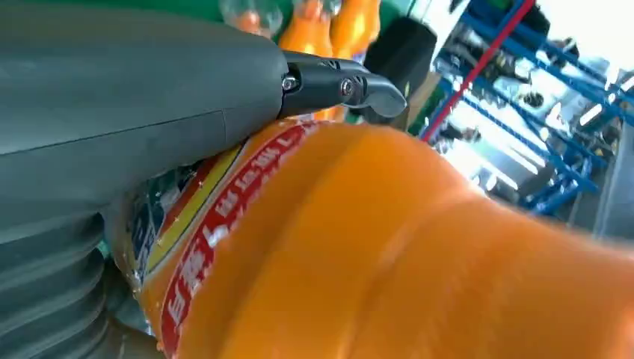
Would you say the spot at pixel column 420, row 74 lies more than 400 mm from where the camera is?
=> yes
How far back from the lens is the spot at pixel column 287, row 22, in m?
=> Roughly 0.430 m.
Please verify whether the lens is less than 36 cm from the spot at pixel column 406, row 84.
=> no
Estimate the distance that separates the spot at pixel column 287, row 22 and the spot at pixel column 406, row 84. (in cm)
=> It's about 40.8 cm.
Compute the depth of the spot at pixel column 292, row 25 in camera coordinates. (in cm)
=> It's roughly 40.8 cm from the lens.
